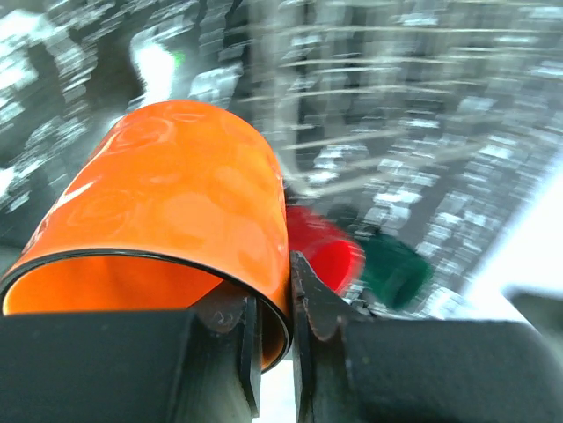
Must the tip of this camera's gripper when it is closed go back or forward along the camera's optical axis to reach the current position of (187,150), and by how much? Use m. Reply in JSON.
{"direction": "back", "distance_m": 0.032}

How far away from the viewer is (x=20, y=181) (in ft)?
0.863

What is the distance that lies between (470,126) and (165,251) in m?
0.566

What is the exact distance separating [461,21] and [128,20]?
384 millimetres

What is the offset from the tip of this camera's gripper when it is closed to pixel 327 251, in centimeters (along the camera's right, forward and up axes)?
(5.5, 25.8, -2.4)

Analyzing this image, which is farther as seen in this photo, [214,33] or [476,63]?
[476,63]

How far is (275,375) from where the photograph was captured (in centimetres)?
55.7

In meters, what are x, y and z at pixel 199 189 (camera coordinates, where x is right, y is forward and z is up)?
(-0.025, 0.104, 0.008)

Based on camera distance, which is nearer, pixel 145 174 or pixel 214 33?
pixel 145 174

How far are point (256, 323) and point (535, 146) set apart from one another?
785 mm

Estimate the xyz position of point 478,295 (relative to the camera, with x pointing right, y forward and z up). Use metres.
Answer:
(0.458, 0.796, -0.189)

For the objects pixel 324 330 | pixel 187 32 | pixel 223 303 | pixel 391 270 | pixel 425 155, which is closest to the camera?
pixel 324 330

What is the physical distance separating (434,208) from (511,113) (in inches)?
8.08

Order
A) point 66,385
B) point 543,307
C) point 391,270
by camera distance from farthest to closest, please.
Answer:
point 391,270 > point 543,307 > point 66,385

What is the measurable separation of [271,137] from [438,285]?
54.6 centimetres

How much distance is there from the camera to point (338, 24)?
0.337 m

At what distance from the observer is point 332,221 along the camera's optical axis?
465mm

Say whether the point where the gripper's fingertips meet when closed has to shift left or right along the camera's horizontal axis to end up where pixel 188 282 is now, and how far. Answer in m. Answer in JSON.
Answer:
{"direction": "left", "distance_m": 0.040}

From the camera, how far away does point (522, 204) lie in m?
0.756

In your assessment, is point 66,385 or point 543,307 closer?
point 66,385

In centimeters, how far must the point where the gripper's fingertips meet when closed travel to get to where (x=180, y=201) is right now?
6.3

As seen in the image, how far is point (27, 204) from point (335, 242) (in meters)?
0.293

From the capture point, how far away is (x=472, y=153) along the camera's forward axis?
22.23 inches

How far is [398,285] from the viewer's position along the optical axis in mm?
510

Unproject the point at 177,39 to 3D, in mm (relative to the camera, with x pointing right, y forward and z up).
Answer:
(-85, 274, 141)

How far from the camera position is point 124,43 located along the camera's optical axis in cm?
25.8

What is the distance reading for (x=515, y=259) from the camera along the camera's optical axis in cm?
75.9
